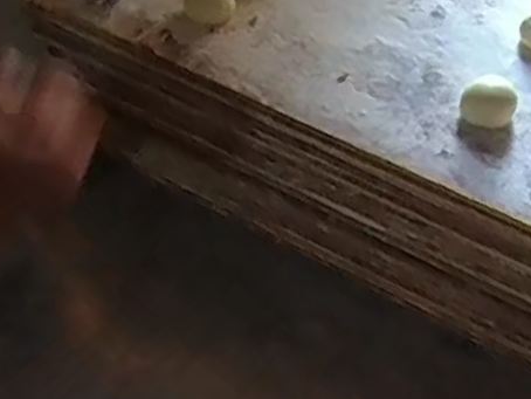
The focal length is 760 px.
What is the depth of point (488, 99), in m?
0.46
